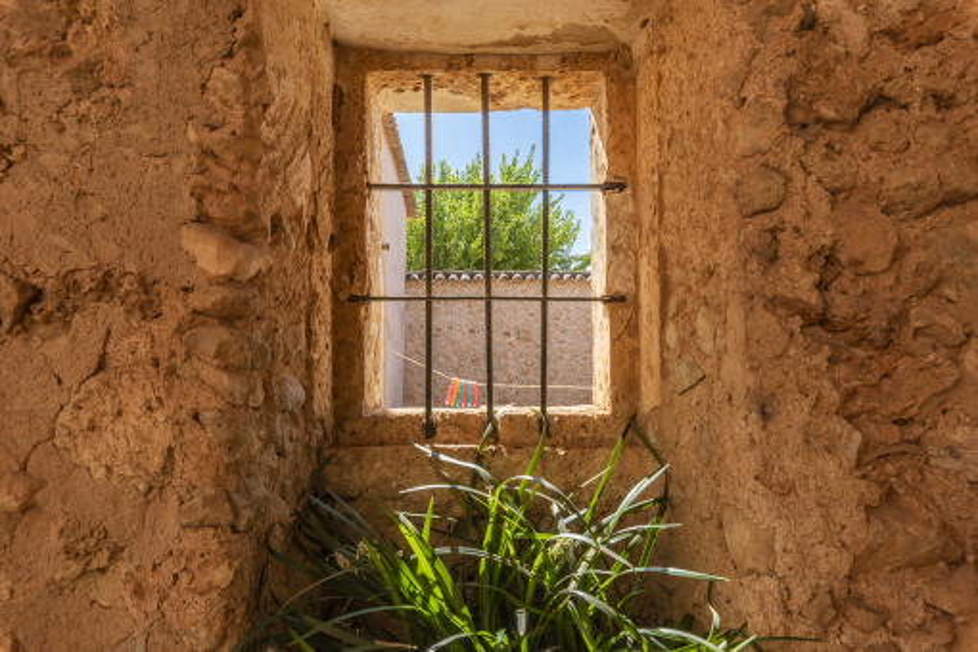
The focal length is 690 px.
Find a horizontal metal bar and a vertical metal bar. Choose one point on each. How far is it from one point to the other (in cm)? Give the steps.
Horizontal metal bar: at (493, 298), depth ≈ 147.3 cm
Vertical metal bar: at (428, 259), depth ≈ 151.8 cm
Difference in the image plane ≈ 16.8 cm
Depth difference = 151.8 - 147.3 = 4.5 cm
Distance = √(difference in the image plane² + depth difference²) = √(16.8² + 4.5²) = 17.4 cm
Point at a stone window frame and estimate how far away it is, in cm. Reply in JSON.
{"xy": [361, 232], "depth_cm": 144.4}
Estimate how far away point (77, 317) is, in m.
0.950
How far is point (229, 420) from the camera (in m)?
0.976
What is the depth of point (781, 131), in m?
0.993
